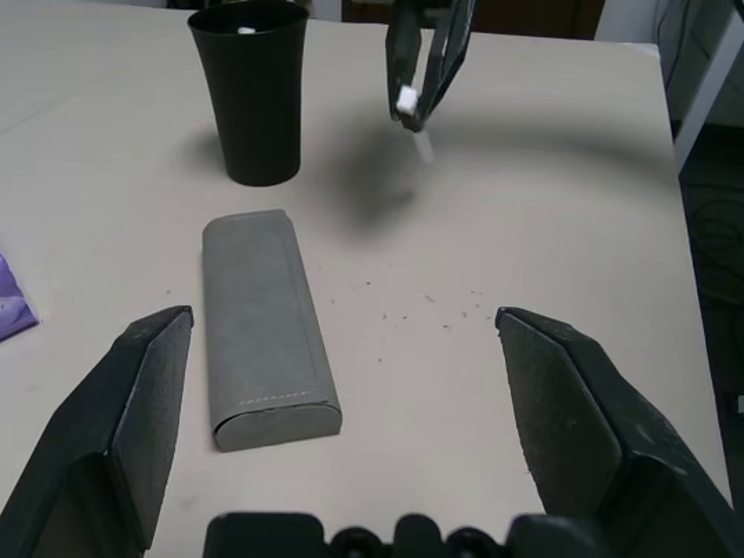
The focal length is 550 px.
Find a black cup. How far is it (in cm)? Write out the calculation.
Pixel: (249, 90)
Edge pixels: (247, 0), (247, 185)
Span in the image = 185 - 0 = 185 px
True span: about 13.1 cm
Distance from the camera = focal length * true span / span in the image = 550 * 13.1 / 185 = 38.9 cm
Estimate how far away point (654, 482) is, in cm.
7.5
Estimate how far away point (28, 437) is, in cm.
25.6
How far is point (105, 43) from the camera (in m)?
0.689
